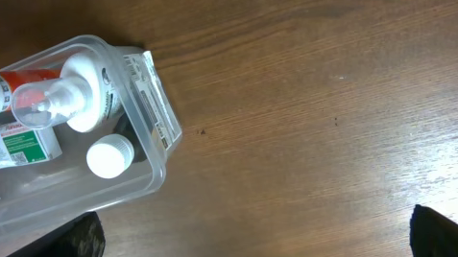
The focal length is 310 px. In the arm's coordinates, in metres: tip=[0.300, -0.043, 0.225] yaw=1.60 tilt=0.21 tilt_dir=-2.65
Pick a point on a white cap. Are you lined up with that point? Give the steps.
White cap: at (110, 151)
Going straight down, the gripper lands at: (267, 95)
Gap right in the picture ~ -0.111 m
Gap up in the picture ~ -0.024 m
Picture right, in the arm's axes = (cos(yaw), sin(yaw)) = (cos(1.60), sin(1.60)) = (-0.029, 1.000)
Picture up, in the arm's axes = (-sin(yaw), cos(yaw)) = (-1.000, -0.029)
Move = gap right * picture right + gap up * picture up = -0.111 * (-0.029, 1.000) + (-0.024) * (-1.000, -0.029) = (0.027, -0.110) m
New position = tip + move = (0.300, -0.043) + (0.027, -0.110) = (0.327, -0.153) m
Length of the move = sqrt(0.027**2 + (-0.110)**2) = 0.113 m
Lined up (within 0.02 m)? 0.113 >= 0.02, so no
